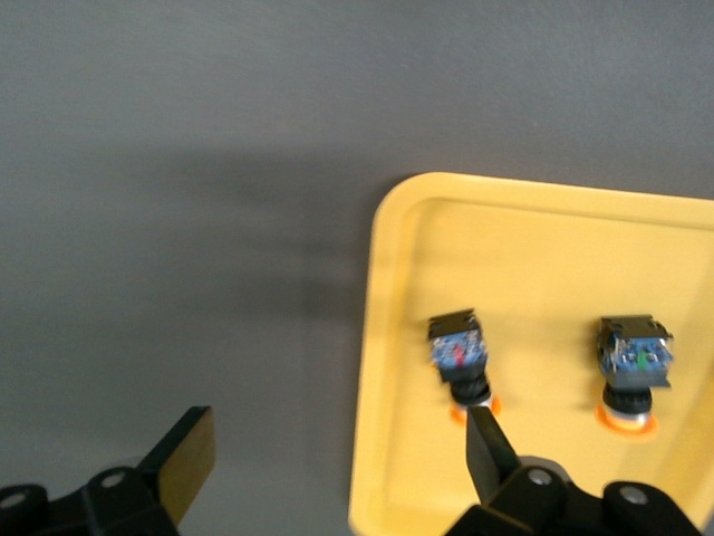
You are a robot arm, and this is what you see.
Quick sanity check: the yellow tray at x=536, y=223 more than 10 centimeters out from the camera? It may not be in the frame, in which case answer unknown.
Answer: yes
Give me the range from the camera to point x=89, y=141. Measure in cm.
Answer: 29.3
